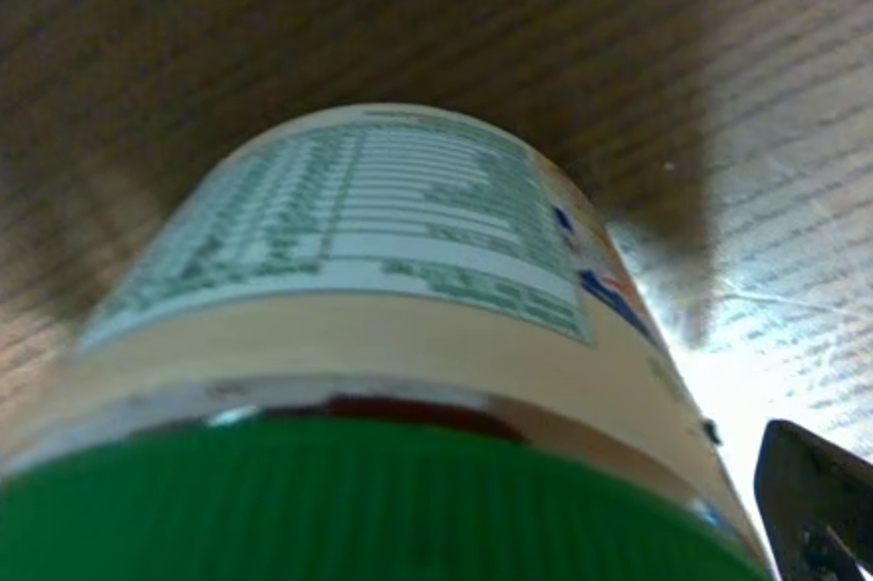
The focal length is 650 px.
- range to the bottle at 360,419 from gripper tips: 0.06 m
